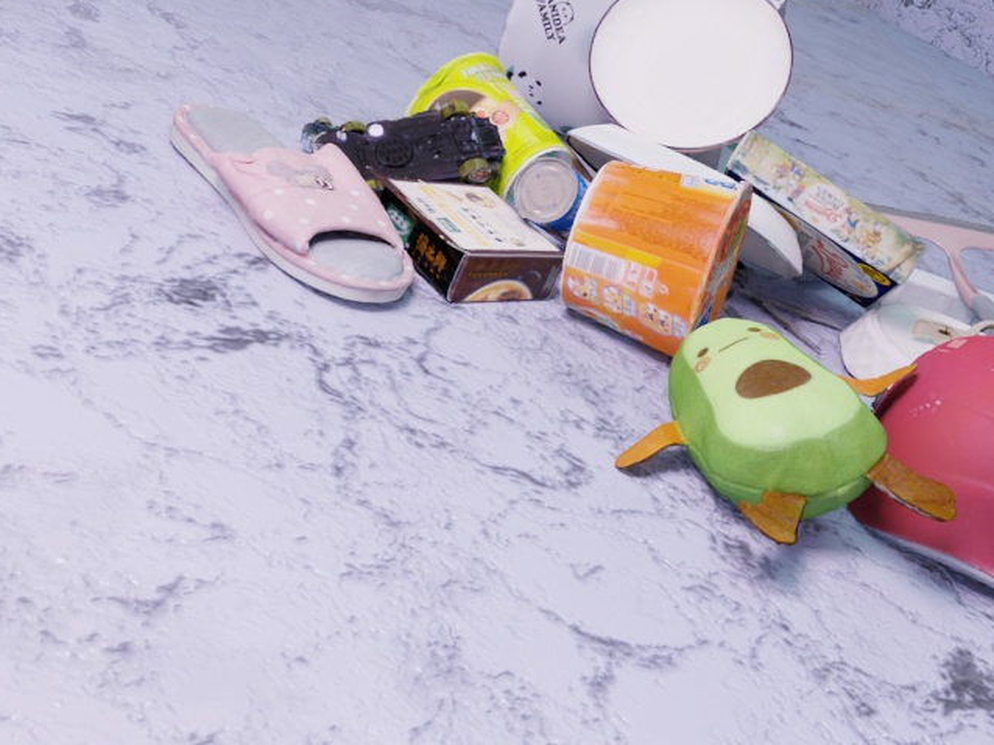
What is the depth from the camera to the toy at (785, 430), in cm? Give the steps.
Edges: (658, 425), (956, 513)
True span across the line of sight ≈ 20.7 cm
Span in the image = √((956 - 658)² + (513 - 425)²) = 311 px
Focal length ≈ 1430 px
Distance = focal length × true span / span in the image = 1430 × 20.7 / 311 = 95.2 cm
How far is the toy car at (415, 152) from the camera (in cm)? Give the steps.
Edges: (306, 146), (500, 137)
True span across the line of sight ≈ 15.7 cm
Span in the image = √((500 - 306)² + (146 - 137)²) = 194 px
Distance = focal length × true span / span in the image = 1430 × 15.7 / 194 = 115.7 cm
